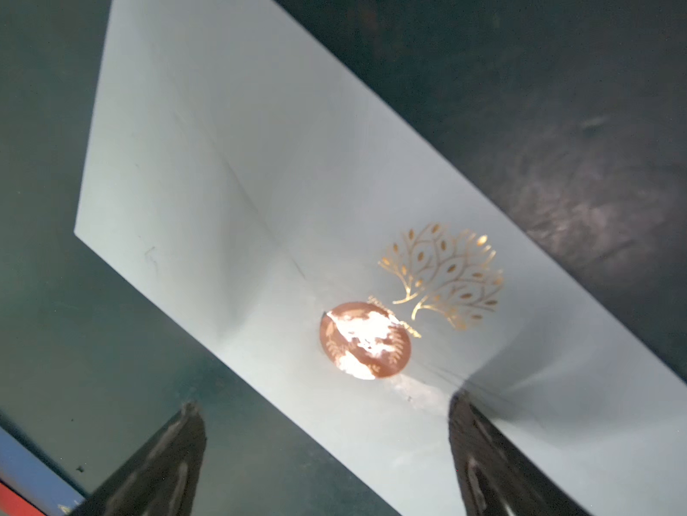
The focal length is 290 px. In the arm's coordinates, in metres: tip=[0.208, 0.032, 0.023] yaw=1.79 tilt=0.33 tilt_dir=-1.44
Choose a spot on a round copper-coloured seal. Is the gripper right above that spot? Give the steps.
Round copper-coloured seal: pixel (366, 341)
Going straight down, the gripper lands at: (335, 384)
Gap right in the image ≈ 0.010 m
Gap up in the image ≈ 0.022 m
Image right, in the arm's axes = (cos(yaw), sin(yaw)) = (cos(1.79), sin(1.79)) = (-0.217, 0.976)
Image up, in the arm's axes = (-sin(yaw), cos(yaw)) = (-0.976, -0.217)
Move = gap right × image right + gap up × image up = 0.010 × (-0.217, 0.976) + 0.022 × (-0.976, -0.217) = (-0.024, 0.005) m
Goal = tip + move = (0.208, 0.032) + (-0.024, 0.005) = (0.184, 0.037) m
Distance to move = √((-0.024)² + 0.005²) = 0.025 m
Lined up (within 0.02 m)? 0.025 ≥ 0.02, so no
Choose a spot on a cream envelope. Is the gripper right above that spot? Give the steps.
Cream envelope: pixel (259, 179)
Going straight down, the gripper lands at: (335, 384)
Gap right in the image ≈ -0.025 m
Gap up in the image ≈ 0.068 m
Image right, in the arm's axes = (cos(yaw), sin(yaw)) = (cos(1.79), sin(1.79)) = (-0.217, 0.976)
Image up, in the arm's axes = (-sin(yaw), cos(yaw)) = (-0.976, -0.217)
Move = gap right × image right + gap up × image up = -0.025 × (-0.217, 0.976) + 0.068 × (-0.976, -0.217) = (-0.061, -0.039) m
Goal = tip + move = (0.208, 0.032) + (-0.061, -0.039) = (0.147, -0.007) m
Distance to move = √((-0.061)² + (-0.039)²) = 0.072 m
Lined up (within 0.02 m)? 0.072 ≥ 0.02, so no
